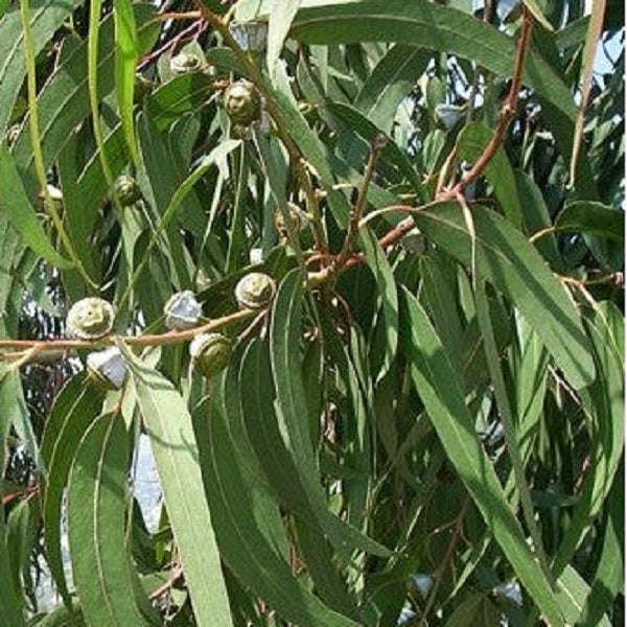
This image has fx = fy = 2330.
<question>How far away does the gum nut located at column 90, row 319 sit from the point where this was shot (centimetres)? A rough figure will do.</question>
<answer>around 105 cm</answer>
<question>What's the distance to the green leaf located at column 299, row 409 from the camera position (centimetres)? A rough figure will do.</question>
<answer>around 108 cm</answer>
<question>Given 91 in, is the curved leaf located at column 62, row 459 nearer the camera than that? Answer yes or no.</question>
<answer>yes</answer>
